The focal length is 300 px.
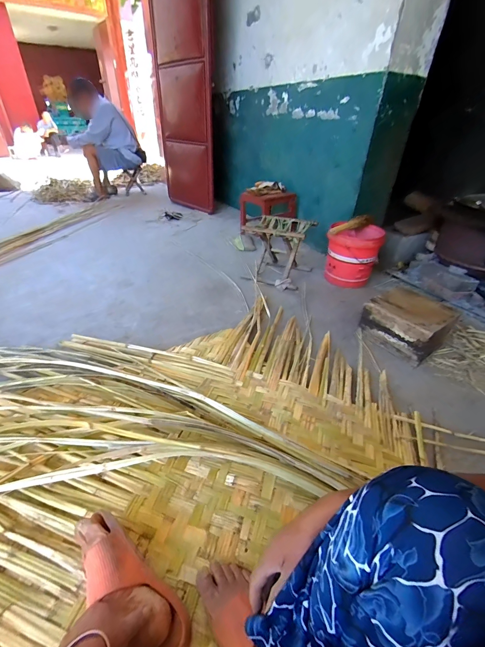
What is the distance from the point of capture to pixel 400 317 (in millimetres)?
1076

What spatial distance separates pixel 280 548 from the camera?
0.376 metres

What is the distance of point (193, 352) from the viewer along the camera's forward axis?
1052 mm

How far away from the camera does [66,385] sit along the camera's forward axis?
0.899 metres

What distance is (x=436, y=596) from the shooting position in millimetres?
220

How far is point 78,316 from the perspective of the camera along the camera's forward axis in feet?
4.120

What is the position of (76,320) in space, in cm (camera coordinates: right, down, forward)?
(-68.6, -1.1, 123.3)

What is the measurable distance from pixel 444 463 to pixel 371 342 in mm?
515

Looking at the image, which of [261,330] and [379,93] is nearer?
[261,330]

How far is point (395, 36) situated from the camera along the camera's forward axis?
4.288ft

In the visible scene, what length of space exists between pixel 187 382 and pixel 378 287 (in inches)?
45.55

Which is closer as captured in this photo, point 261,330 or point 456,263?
point 261,330

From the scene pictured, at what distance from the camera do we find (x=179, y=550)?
0.575 m

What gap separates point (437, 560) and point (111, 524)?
0.529 m

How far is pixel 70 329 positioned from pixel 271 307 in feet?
2.800

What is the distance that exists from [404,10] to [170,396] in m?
1.851

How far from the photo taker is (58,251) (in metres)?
2.006

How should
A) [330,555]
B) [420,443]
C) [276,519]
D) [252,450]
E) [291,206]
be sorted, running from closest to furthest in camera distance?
[330,555] < [276,519] < [252,450] < [420,443] < [291,206]

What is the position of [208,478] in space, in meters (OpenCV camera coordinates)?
(-0.079, 0.362, 0.695)

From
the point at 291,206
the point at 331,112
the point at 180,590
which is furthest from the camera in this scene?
the point at 291,206

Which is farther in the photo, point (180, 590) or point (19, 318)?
point (19, 318)

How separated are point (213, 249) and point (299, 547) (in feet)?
6.187

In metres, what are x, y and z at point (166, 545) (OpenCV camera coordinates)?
(-0.151, 0.440, 0.589)
